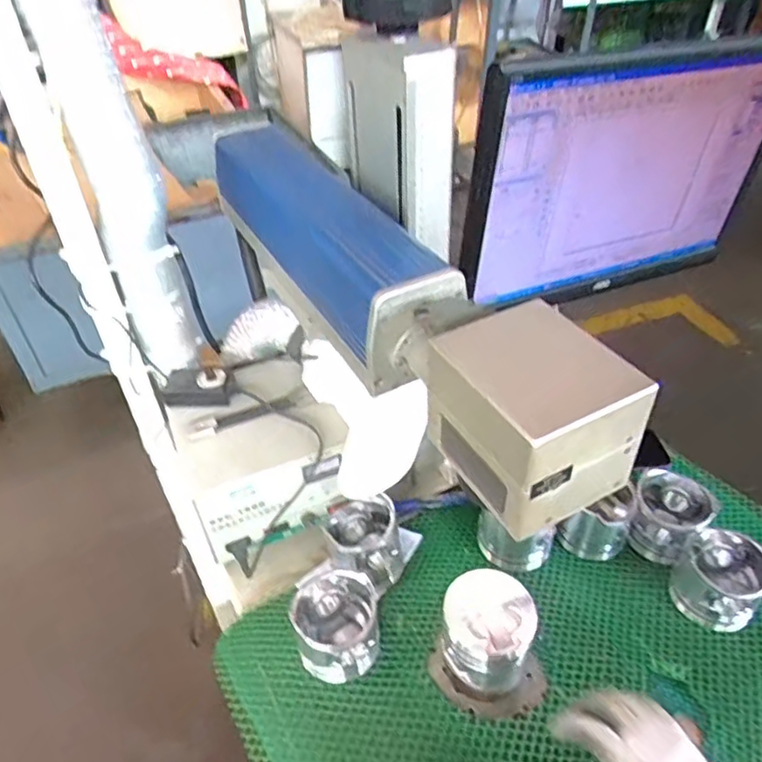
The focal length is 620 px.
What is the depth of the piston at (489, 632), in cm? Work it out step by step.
Edge pixels: (489, 568), (489, 697)
Actual span ≈ 13.4 cm
Apparent span = 697 − 568 = 129 px
Distance from the camera = focal length × actual span ÷ apparent span = 620 × 13.4 ÷ 129 = 64.4 cm
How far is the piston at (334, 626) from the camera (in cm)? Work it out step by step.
Edge pixels: (334, 568), (334, 685)
Actual span ≈ 12.6 cm
Apparent span = 685 − 568 = 117 px
Distance from the camera = focal length × actual span ÷ apparent span = 620 × 12.6 ÷ 117 = 66.8 cm
